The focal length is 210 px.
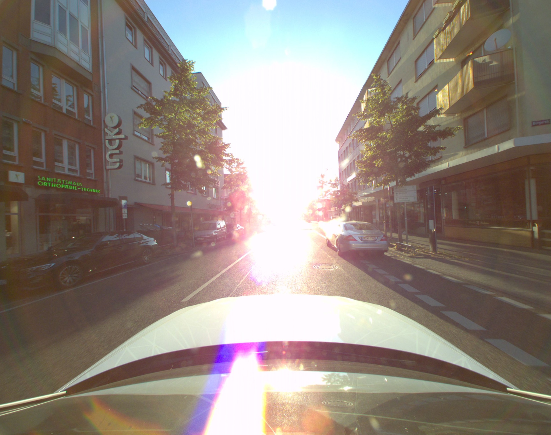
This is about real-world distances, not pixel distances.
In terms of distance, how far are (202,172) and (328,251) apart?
8.34 m

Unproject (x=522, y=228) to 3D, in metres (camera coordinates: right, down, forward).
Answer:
(9.81, 0.50, 8.31)

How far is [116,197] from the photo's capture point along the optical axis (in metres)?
12.4

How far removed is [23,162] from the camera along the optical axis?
321 inches

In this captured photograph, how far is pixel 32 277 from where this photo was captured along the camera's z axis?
4.94m

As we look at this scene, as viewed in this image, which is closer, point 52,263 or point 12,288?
point 12,288

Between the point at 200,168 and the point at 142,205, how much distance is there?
541 centimetres

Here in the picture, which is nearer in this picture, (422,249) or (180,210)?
(422,249)

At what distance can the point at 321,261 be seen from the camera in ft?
23.5

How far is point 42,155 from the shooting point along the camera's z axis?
29.5 ft

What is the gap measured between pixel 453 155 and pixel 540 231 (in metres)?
5.75

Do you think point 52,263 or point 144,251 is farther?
point 144,251

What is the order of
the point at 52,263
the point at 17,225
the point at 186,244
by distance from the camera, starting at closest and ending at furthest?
1. the point at 52,263
2. the point at 17,225
3. the point at 186,244

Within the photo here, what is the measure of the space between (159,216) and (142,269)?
10612 mm

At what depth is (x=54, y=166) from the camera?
9151 millimetres

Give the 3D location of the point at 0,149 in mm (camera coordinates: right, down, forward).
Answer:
(-10159, -2414, 7500)

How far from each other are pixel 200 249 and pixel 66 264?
7141mm

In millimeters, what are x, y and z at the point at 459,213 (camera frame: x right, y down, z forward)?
(10370, -146, 11897)

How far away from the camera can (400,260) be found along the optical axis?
7.37m

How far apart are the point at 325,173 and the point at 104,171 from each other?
1058 inches

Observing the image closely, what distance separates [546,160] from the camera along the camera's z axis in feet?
26.0

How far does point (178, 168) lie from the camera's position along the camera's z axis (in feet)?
32.7

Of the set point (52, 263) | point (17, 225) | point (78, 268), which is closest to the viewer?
point (52, 263)
